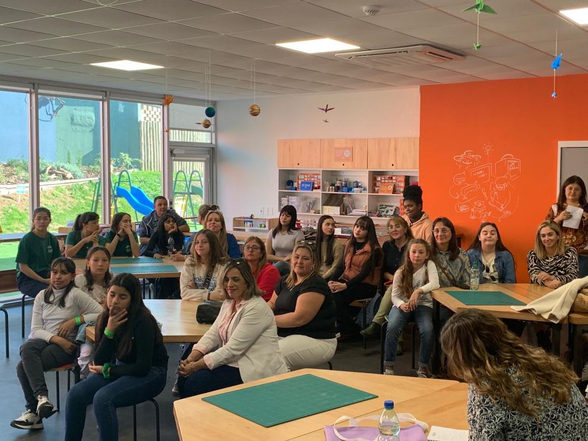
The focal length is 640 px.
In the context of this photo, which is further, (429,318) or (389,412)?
(429,318)

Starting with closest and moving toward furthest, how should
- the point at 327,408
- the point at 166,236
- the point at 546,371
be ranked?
the point at 546,371
the point at 327,408
the point at 166,236

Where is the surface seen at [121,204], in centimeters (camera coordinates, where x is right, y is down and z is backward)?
(-292, -26, -1082)

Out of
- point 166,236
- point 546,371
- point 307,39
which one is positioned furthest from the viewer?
point 166,236

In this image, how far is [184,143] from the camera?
1181cm

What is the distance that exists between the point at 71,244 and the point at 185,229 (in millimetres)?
1507

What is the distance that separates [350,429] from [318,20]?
3.76 m

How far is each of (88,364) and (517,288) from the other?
136 inches

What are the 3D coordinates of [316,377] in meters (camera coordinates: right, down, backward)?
(0.11, 0.77, -3.17)

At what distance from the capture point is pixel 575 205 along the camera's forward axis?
636 cm

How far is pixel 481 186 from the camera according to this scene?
9.16 meters

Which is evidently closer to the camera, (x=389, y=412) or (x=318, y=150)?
(x=389, y=412)

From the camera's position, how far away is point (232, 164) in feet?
40.3

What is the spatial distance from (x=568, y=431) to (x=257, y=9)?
3.84 meters

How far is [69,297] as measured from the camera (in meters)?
4.69

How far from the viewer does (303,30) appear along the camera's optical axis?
572 cm

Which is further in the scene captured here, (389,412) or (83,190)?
(83,190)

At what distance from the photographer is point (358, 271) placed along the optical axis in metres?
6.62

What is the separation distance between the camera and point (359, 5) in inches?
190

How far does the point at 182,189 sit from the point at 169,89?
2.15 m

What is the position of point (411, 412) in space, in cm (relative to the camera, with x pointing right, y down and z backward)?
(50, 81, -271)

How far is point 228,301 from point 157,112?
802cm

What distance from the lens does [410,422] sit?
8.45 ft
